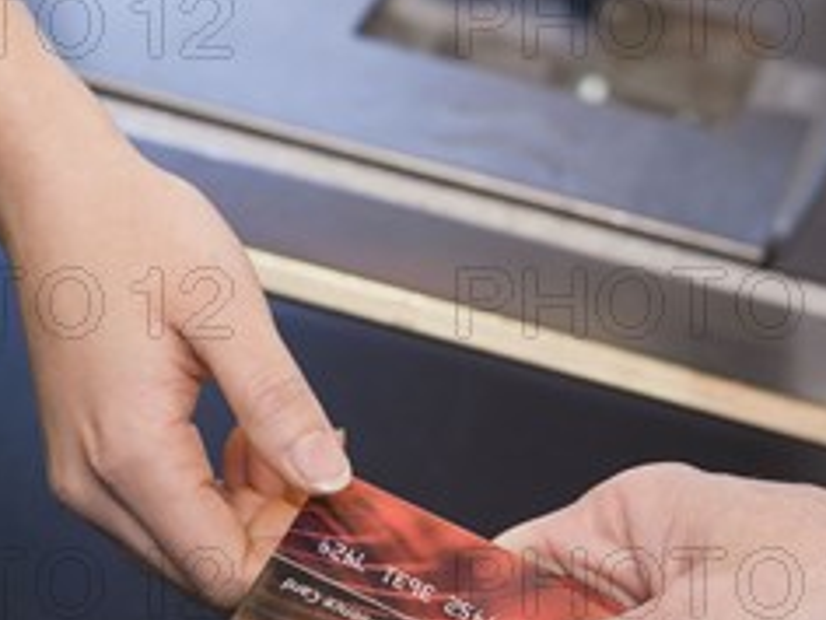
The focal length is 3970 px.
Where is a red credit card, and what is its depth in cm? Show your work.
Pixel: (404, 604)
Opposite edges: (257, 579), (614, 614)
Size in pixels = sqrt((614 - 257)**2 + (614 - 579)**2) = 359 px
Actual size ~ 7.6 cm
Distance from the camera = focal length * actual size / size in pixels = 3970 * 7.6 / 359 = 84.0 cm
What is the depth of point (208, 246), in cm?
86.0
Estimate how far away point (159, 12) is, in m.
1.062
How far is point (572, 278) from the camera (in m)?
0.985
